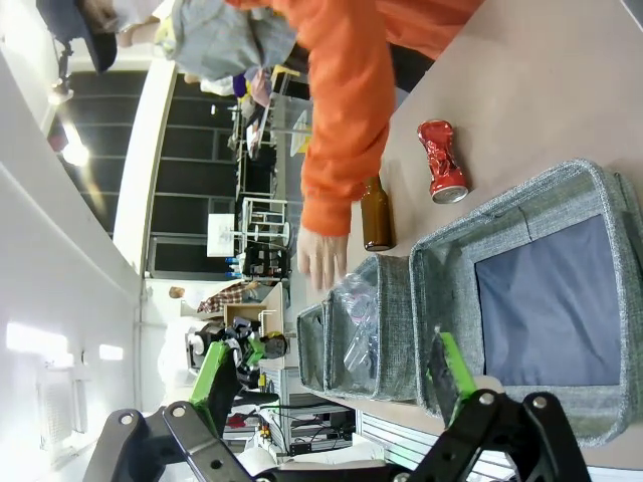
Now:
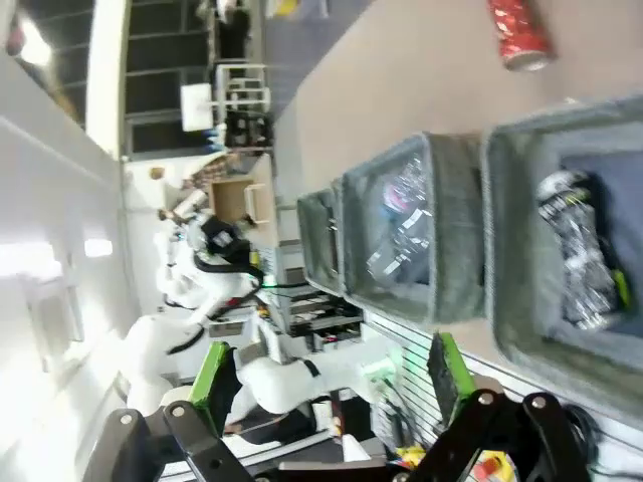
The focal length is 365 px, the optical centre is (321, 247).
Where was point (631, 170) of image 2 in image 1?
[518, 260]
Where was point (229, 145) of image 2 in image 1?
[247, 273]
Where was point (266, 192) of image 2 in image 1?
[277, 318]
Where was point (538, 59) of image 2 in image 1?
[458, 192]
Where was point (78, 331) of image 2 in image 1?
[81, 424]
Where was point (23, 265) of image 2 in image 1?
[39, 347]
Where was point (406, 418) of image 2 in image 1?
out of view
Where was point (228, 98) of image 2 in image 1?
[250, 230]
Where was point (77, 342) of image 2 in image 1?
[78, 433]
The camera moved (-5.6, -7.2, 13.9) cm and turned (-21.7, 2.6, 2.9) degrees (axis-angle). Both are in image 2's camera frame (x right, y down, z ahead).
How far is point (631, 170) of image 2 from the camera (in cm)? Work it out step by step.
Same point in image 1: (518, 260)
Lens distortion: too large to triangulate
Estimated depth ≈ 22.1 cm
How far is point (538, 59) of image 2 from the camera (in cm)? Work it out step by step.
Same point in image 1: (458, 192)
Lens distortion: too large to triangulate
Estimated depth ≈ 28.3 cm
